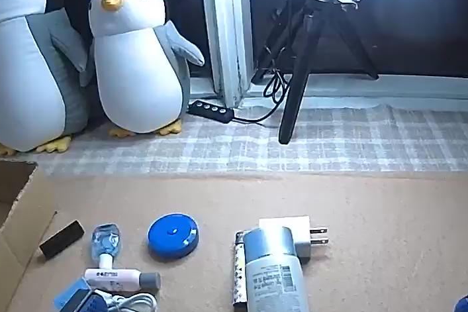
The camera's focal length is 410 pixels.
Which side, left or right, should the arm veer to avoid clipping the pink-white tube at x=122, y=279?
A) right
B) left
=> A
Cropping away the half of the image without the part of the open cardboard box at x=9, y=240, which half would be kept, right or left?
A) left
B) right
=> A
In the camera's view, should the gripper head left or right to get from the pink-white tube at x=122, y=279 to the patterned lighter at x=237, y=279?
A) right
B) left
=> A
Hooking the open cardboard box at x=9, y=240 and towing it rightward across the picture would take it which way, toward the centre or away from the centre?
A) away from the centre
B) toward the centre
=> B
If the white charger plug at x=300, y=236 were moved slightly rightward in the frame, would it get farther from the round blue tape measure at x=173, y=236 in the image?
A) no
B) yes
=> B
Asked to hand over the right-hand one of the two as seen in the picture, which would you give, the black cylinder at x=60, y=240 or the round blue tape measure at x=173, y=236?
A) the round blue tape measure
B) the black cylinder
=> A
